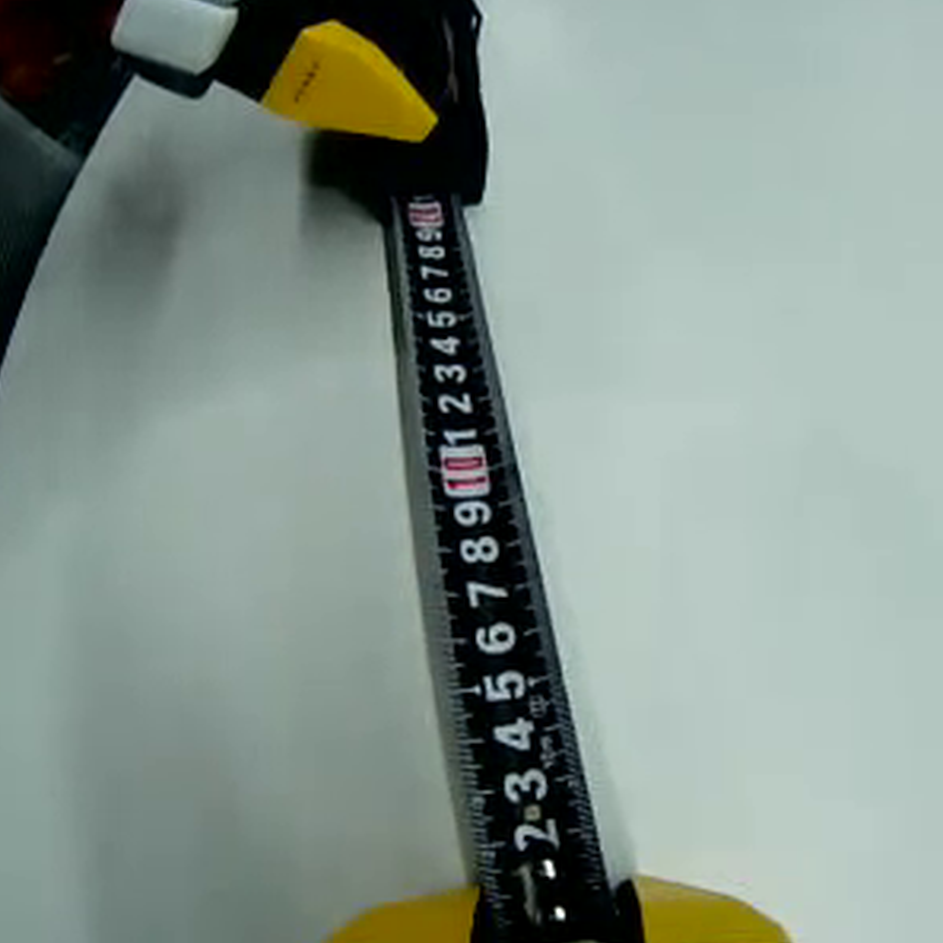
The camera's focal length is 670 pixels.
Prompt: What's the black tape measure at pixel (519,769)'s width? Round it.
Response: 2 cm

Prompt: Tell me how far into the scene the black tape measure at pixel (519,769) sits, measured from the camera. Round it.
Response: 12 cm

